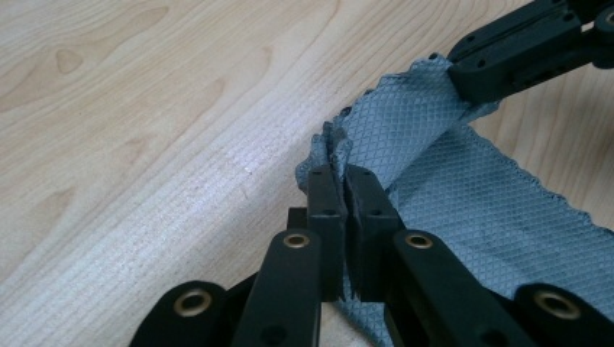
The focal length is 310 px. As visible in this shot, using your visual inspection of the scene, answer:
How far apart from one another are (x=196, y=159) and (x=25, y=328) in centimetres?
8.4

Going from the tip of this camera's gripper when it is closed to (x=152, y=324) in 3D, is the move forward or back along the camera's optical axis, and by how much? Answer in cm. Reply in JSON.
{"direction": "back", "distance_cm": 5.9}

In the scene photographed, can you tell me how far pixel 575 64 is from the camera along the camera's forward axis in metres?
0.103

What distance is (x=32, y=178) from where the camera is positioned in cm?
12.8

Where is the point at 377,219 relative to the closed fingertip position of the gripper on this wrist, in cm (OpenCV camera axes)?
(0.6, 0.4, -4.0)

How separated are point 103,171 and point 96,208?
17 millimetres

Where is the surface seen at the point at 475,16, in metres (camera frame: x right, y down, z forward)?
(0.114, -0.105, 0.209)

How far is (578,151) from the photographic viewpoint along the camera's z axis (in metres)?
0.175

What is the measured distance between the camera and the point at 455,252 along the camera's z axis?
0.429 ft

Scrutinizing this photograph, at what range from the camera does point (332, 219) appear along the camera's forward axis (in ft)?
0.244

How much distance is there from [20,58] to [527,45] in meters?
0.215

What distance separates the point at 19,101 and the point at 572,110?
0.963 ft

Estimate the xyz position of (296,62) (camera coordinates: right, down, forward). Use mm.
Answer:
(-5, -60, 171)

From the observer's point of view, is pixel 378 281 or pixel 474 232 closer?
pixel 378 281

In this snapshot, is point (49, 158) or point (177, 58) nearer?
point (49, 158)

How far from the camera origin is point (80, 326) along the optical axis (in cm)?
11.0

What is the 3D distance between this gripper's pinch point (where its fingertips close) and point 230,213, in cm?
4.9

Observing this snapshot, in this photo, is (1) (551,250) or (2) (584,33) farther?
(1) (551,250)

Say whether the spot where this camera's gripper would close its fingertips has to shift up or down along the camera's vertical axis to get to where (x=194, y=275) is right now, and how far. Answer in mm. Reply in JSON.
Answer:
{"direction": "down", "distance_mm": 34}

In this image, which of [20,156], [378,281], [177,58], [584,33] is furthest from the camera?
[177,58]

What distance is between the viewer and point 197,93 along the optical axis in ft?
0.509

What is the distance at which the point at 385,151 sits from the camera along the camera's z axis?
11.2 centimetres

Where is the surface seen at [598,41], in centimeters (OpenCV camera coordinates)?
(9.0, -4.1, 9.6)

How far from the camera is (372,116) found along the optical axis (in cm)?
11.1

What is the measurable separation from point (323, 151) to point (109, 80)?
11.7 centimetres

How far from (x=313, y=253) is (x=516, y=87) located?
4.00 inches

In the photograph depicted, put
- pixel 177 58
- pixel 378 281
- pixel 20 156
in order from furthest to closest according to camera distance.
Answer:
pixel 177 58 > pixel 20 156 > pixel 378 281
